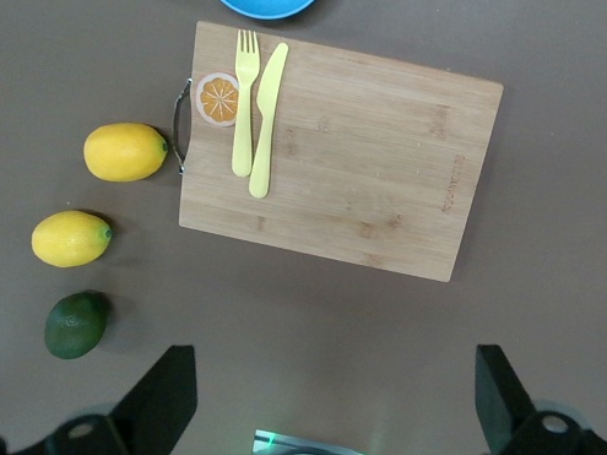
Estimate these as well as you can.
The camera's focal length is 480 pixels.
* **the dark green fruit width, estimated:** 2.6 in
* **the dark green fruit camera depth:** 21.9 in
